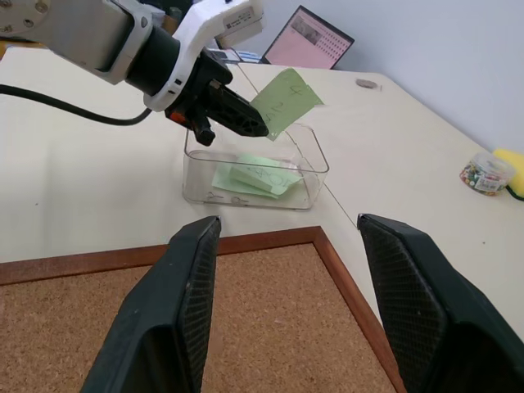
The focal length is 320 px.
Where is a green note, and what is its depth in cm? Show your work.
Position in the image: (286, 98)
Endpoints: (262, 117), (306, 84)
Size in pixels = √((306 − 262)² + (117 − 84)²) = 55 px
Real size ≈ 5.4 cm
Distance = focal length × real size / size in pixels = 320 × 5.4 / 55 = 31.4 cm
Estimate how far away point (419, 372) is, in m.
0.07
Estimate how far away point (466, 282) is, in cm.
6.4
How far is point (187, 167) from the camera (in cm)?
30.8
